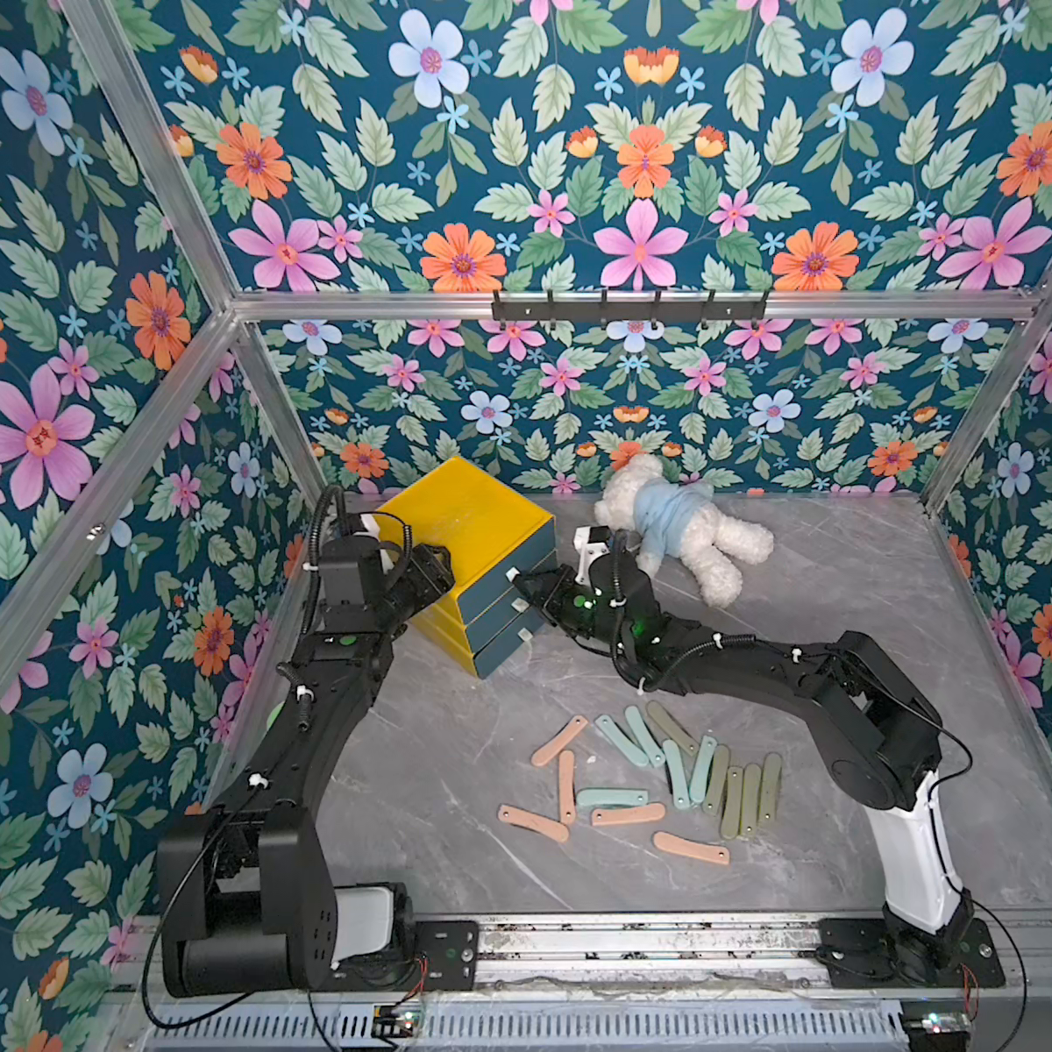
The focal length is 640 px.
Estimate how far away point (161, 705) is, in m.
0.845
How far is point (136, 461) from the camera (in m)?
0.739
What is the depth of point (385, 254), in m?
0.899
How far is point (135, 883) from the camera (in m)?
0.783
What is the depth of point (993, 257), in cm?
90.9
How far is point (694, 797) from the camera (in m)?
0.864
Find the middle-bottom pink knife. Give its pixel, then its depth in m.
(600, 817), 0.850 m
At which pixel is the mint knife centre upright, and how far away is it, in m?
(680, 792), 0.870 m
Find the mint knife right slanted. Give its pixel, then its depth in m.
(705, 761), 0.896 m
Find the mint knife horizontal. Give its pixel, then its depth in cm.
(586, 799), 86.3 cm
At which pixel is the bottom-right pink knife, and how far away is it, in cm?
(714, 856), 82.5 cm
